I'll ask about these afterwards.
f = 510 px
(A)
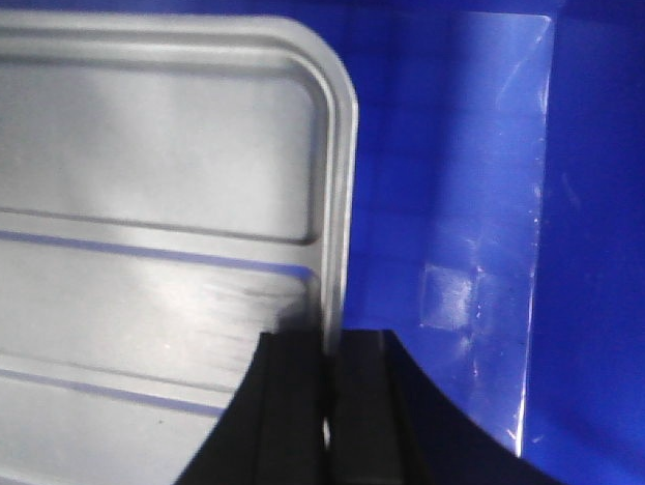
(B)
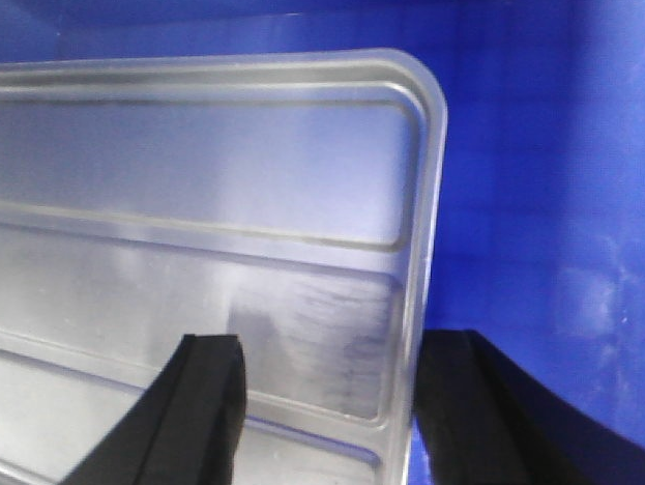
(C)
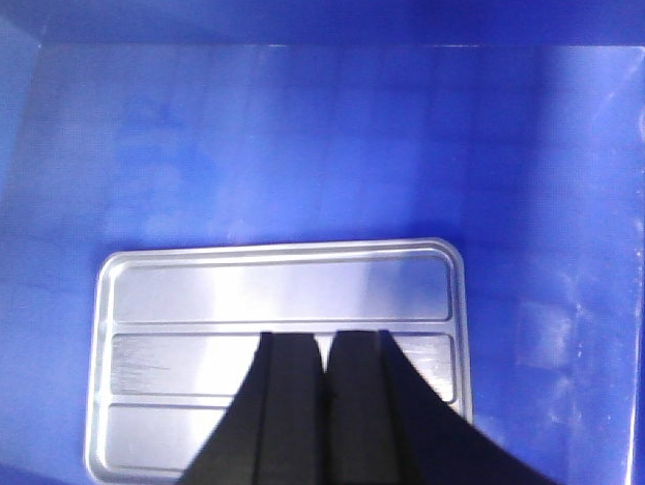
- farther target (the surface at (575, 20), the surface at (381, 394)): the surface at (575, 20)
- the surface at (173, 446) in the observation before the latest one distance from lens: 79 mm
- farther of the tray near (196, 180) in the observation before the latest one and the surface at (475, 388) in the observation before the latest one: the tray near (196, 180) in the observation before the latest one
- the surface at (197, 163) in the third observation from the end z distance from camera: 130 mm
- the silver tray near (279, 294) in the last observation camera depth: 331 mm
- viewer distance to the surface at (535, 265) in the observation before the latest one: 242 mm
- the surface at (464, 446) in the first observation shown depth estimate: 76 mm
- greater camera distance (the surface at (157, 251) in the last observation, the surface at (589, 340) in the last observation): the surface at (157, 251) in the last observation
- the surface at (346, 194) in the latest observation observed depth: 331 mm
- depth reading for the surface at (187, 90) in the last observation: 374 mm
